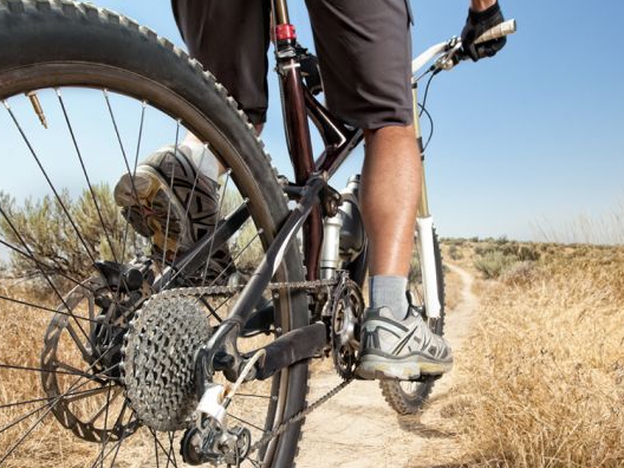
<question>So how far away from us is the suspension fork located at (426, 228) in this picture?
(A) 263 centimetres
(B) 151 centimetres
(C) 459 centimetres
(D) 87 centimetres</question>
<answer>B</answer>
